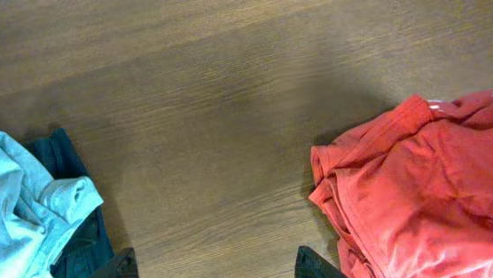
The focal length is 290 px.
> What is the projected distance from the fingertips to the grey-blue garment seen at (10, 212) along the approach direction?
15.3 cm
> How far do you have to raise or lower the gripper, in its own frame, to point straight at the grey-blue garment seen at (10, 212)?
9.4 cm down
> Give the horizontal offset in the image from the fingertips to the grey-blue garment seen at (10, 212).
20.1 cm left
